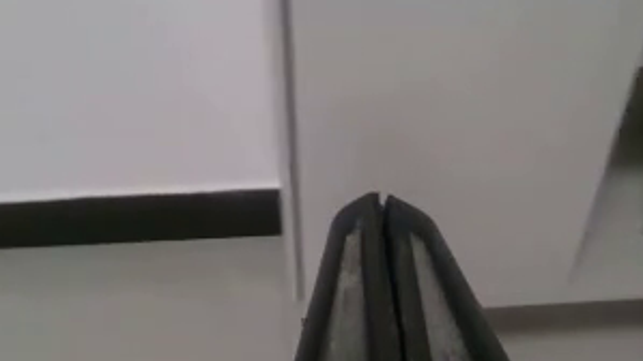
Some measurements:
- depth reading for the point at (56, 168): 0.711m
- the point at (622, 342) observed depth: 0.651m
- the point at (284, 325) depth (from camera): 0.673m
